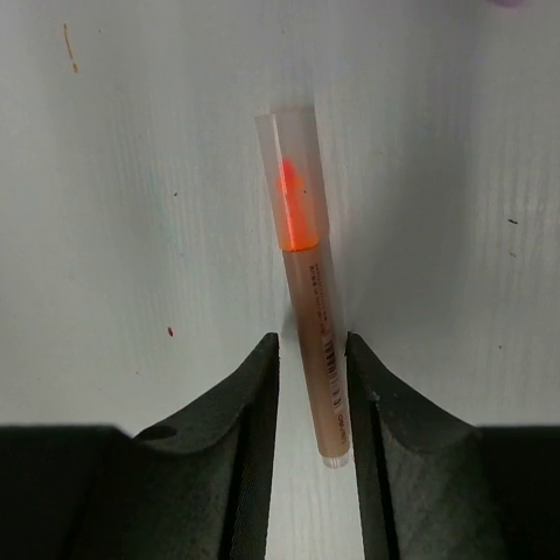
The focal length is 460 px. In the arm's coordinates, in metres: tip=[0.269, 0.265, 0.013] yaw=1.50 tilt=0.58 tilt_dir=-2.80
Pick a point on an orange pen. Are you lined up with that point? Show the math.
Orange pen: at (310, 292)
Going straight down, the gripper lands at: (311, 344)
Offset right in the picture ≈ 0.001 m
Offset up in the picture ≈ 0.019 m
Picture right, in the arm's axes = (cos(yaw), sin(yaw)) = (cos(1.50), sin(1.50)) = (0.071, 0.997)
Picture up, in the arm's axes = (-sin(yaw), cos(yaw)) = (-0.997, 0.071)
Move = offset right × picture right + offset up × picture up = 0.001 × (0.071, 0.997) + 0.019 × (-0.997, 0.071) = (-0.019, 0.002) m
New position = tip + move = (0.269, 0.265) + (-0.019, 0.002) = (0.250, 0.267) m
Distance to move = √((-0.019)² + 0.002²) = 0.019 m
Lined up (within 0.02 m)? 0.019 < 0.02, so yes
